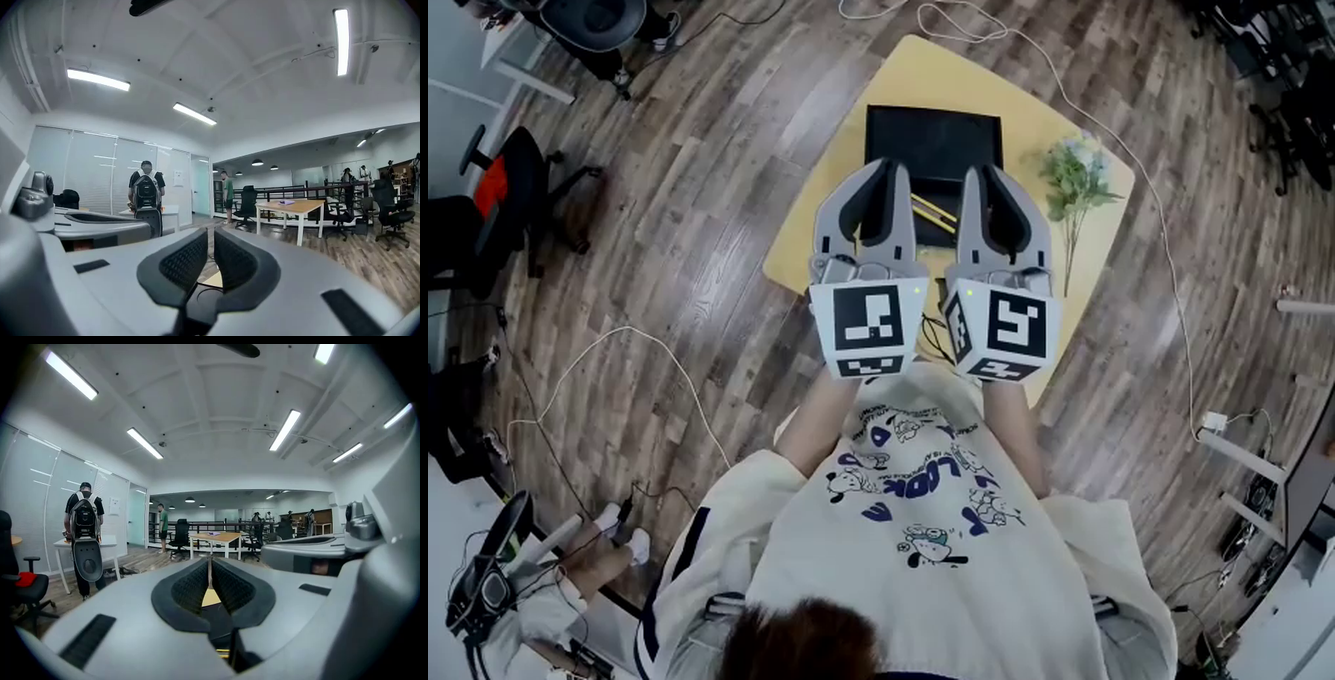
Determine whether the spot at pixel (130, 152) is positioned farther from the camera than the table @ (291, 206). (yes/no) yes
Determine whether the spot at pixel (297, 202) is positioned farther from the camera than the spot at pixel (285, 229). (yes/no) no
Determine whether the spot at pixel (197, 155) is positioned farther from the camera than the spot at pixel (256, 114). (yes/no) yes
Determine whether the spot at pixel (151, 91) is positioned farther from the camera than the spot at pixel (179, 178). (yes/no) no
